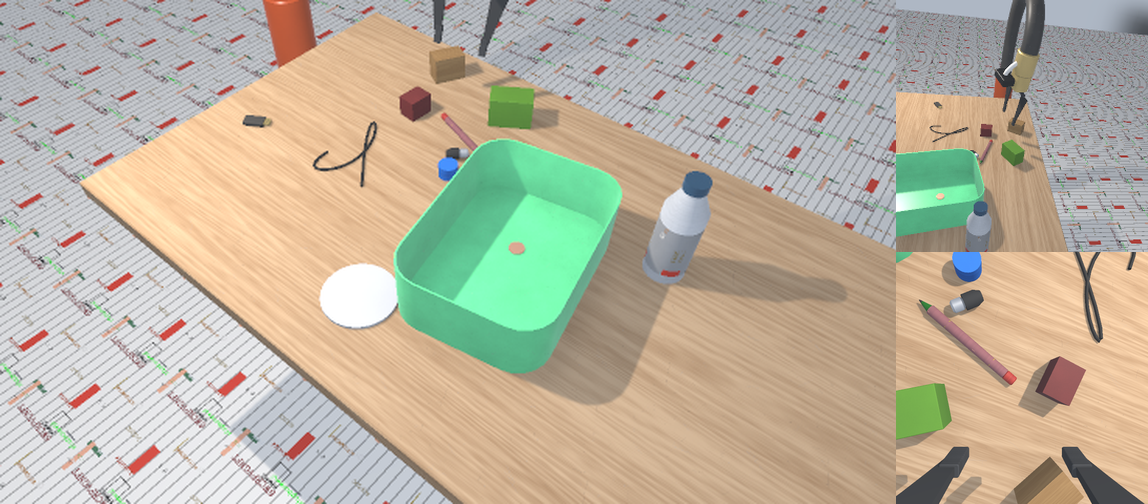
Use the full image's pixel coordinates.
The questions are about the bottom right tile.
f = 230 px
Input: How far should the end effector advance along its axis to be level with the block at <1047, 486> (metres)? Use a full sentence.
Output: Moving straight along its axis, the tool tip reaches the level of the block at <1047, 486> after 0.055 m.
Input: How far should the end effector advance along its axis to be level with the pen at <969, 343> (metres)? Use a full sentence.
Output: Moving straight along its axis, the tool tip reaches the level of the pen at <969, 343> after 0.090 m.
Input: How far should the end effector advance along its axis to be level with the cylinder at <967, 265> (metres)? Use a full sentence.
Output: Moving straight along its axis, the tool tip reaches the level of the cylinder at <967, 265> after 0.086 m.
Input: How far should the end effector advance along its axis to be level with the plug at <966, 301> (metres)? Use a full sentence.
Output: Moving straight along its axis, the tool tip reaches the level of the plug at <966, 301> after 0.087 m.
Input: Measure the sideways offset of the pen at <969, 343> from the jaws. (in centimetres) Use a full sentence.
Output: Compared with the fingertips, the pen at <969, 343> sits off to the side by 4.8 cm to the left.
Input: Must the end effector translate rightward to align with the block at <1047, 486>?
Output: Yes
